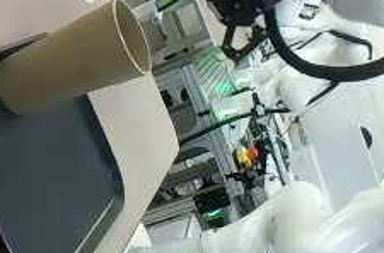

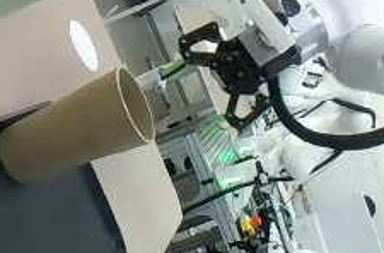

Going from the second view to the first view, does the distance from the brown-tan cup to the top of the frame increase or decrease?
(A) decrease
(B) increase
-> A
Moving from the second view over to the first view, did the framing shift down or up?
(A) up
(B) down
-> B
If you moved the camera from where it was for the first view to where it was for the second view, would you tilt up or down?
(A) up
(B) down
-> A
